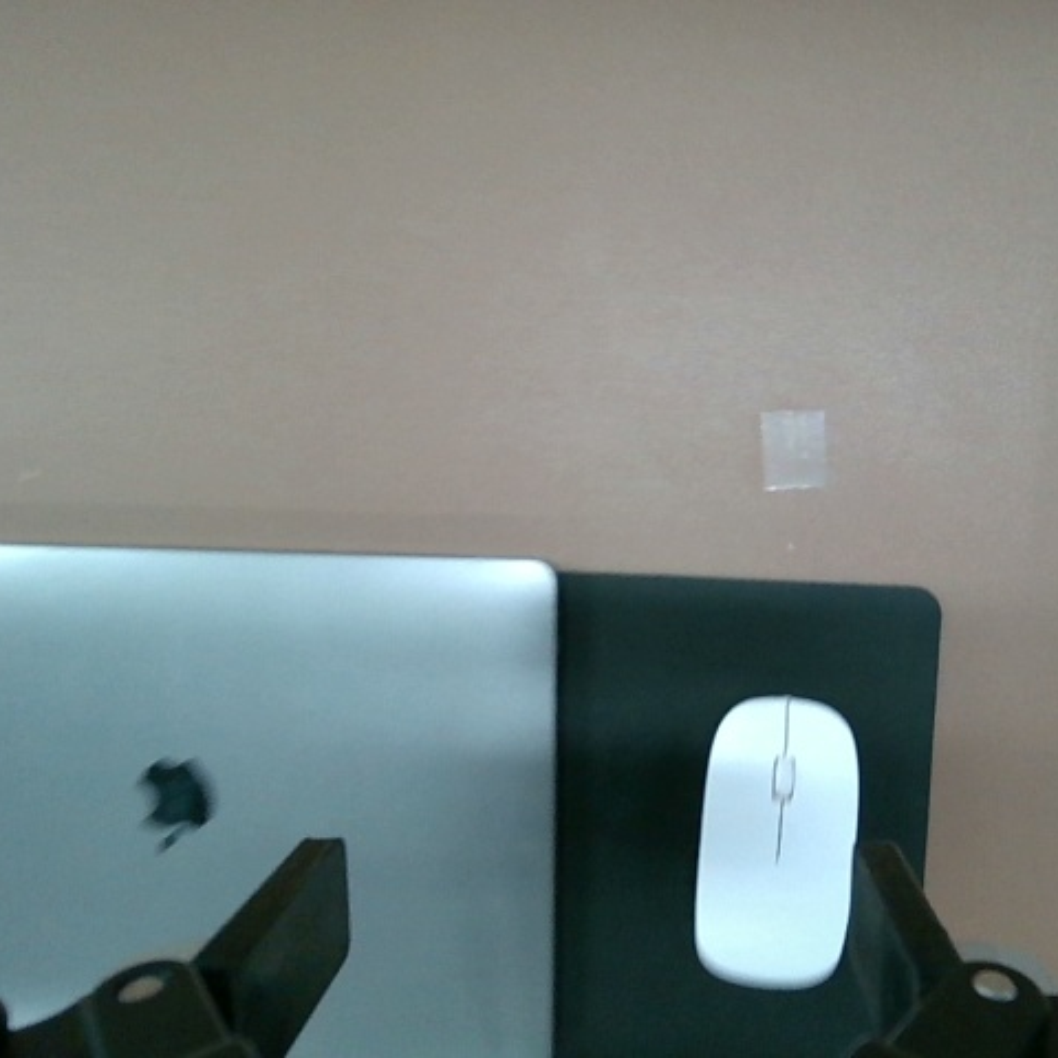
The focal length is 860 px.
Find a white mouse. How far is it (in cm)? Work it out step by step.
Position in the image: (783, 765)
Opposite edges: (764, 985), (791, 698)
Apparent size = sqrt((791 - 764)^2 + (985 - 698)^2) = 288 px
Real size ≈ 11.7 cm
Depth = focal length * real size / apparent size = 860 * 11.7 / 288 = 34.9 cm
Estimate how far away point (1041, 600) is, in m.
0.326
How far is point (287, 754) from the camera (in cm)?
33.8
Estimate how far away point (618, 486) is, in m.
0.336
